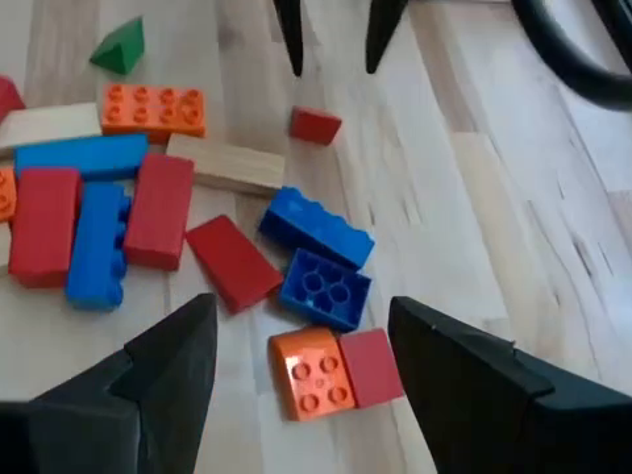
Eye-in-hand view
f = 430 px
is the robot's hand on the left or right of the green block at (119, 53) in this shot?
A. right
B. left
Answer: A. right
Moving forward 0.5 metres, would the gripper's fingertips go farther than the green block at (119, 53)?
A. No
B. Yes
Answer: B. Yes
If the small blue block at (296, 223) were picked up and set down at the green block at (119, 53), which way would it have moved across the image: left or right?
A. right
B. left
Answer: B. left
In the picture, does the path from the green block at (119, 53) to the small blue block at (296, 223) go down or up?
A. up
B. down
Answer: B. down
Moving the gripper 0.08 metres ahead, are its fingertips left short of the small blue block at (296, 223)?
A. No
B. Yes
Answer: B. Yes
